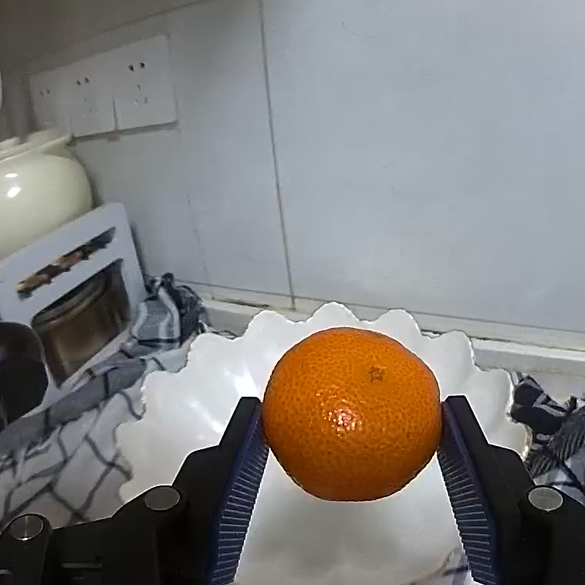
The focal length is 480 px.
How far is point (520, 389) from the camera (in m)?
0.380
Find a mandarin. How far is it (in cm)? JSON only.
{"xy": [351, 401], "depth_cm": 10.6}
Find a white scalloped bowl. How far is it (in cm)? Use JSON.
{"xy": [308, 551], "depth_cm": 27.8}
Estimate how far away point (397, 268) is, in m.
0.426
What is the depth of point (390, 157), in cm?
38.0
